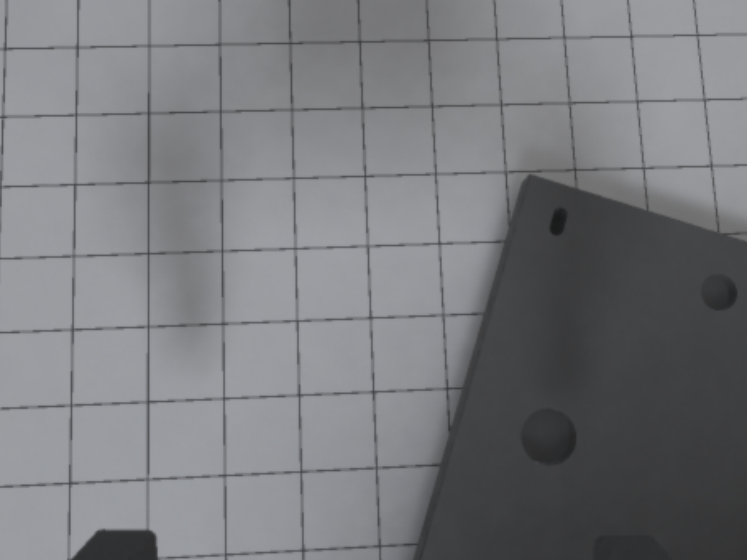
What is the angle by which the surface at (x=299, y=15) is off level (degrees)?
0
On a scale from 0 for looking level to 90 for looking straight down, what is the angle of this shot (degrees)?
82
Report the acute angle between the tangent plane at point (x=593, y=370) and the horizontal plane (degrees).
0
